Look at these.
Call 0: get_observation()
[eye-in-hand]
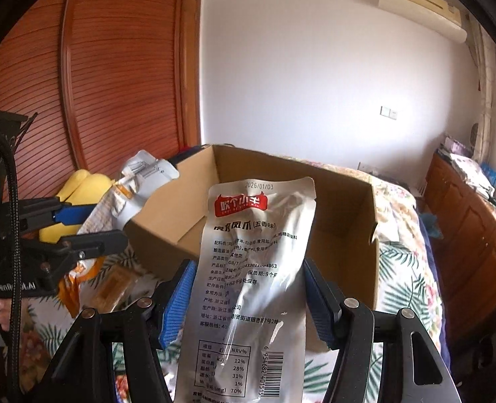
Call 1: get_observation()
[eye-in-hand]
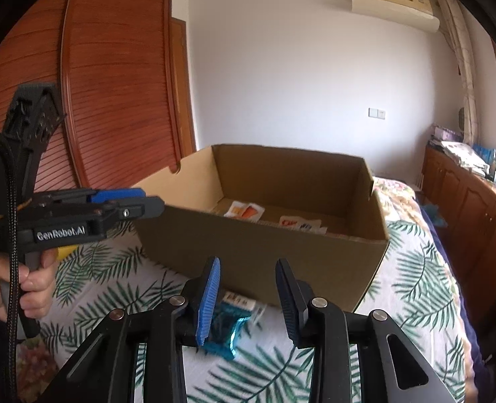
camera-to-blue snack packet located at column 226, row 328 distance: 7.1 in
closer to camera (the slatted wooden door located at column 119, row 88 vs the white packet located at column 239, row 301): The white packet
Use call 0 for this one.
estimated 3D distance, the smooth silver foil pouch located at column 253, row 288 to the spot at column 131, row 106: 41.4 in
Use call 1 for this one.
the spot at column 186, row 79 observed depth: 74.7 in
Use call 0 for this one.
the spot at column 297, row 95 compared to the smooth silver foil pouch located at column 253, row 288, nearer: The smooth silver foil pouch located at column 253, row 288
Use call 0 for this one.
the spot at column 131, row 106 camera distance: 32.0 in
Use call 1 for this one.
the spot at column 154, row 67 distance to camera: 36.3 in
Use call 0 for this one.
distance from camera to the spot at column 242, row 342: 3.1 in
